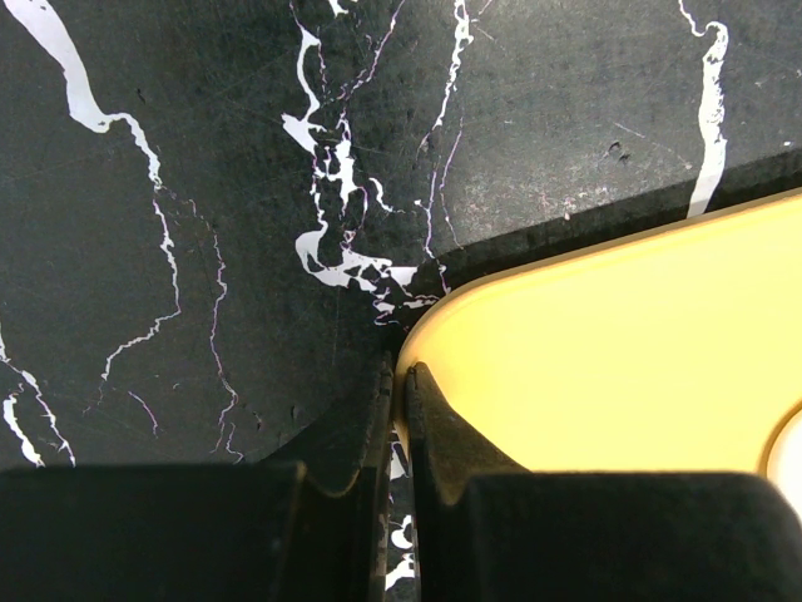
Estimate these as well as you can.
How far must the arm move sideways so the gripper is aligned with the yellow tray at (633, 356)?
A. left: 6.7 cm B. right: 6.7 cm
B
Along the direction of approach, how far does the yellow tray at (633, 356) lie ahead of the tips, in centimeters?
0.6 cm
